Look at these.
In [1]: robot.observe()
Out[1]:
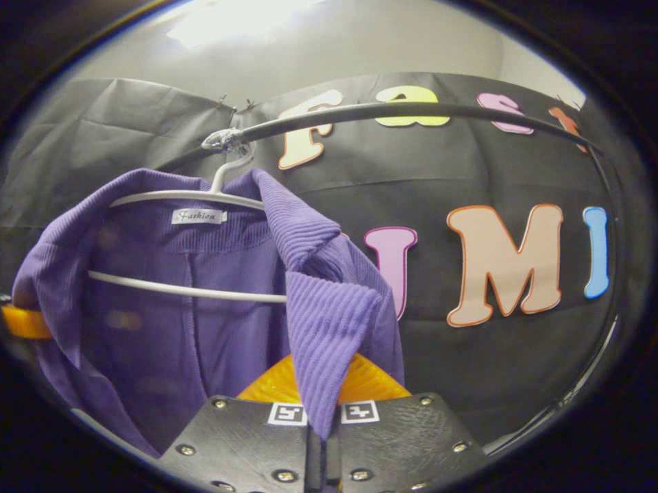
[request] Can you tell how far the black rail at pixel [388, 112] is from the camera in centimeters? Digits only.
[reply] 16.6
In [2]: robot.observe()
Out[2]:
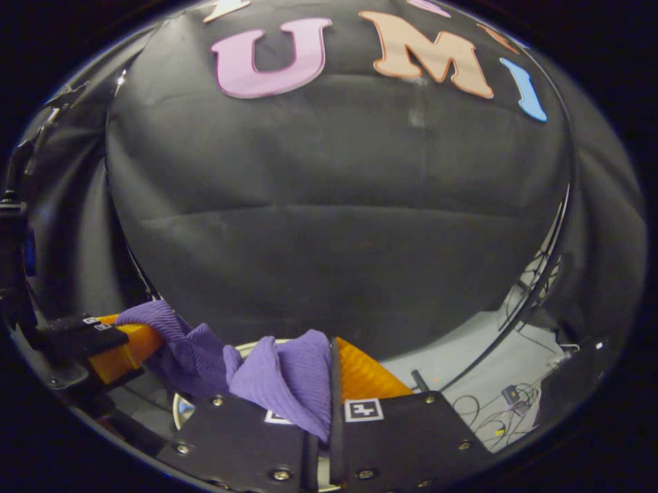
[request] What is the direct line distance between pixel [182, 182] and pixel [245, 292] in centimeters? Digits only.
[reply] 34.8
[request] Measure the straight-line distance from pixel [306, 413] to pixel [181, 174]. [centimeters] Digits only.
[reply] 52.9
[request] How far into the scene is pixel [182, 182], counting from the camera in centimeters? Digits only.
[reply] 39.8
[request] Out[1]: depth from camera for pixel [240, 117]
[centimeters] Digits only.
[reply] 83.7
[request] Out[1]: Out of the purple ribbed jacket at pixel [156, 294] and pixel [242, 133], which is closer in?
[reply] purple ribbed jacket at pixel [156, 294]
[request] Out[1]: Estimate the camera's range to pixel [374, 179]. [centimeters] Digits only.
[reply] 53.6
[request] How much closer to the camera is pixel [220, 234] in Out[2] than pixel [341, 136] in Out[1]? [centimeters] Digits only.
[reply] 15.0
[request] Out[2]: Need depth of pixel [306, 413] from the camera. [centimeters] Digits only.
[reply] 5.9
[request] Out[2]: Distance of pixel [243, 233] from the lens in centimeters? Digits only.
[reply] 46.0
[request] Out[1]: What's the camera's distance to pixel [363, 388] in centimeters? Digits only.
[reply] 7.9
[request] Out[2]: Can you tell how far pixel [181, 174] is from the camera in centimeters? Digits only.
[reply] 39.0
